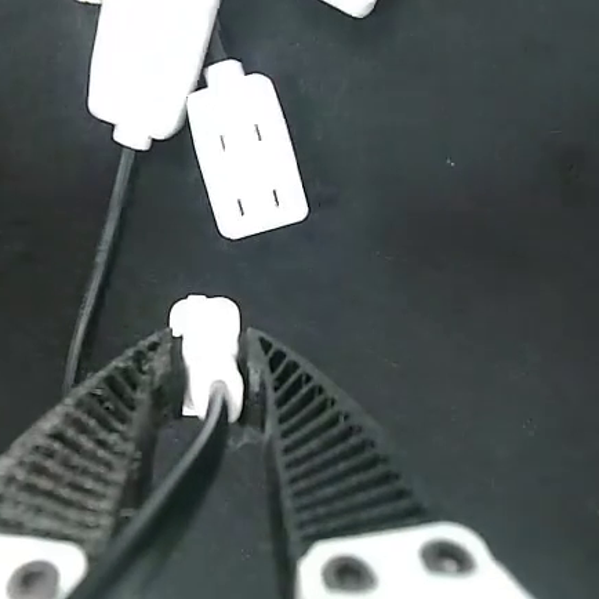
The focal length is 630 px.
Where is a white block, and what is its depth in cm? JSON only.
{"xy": [149, 58], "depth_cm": 19.9}
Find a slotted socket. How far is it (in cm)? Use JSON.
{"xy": [250, 171], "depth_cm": 20.9}
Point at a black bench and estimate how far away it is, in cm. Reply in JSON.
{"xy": [501, 218], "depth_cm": 22.6}
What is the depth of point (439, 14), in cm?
21.1
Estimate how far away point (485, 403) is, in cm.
24.2
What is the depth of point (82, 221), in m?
0.228
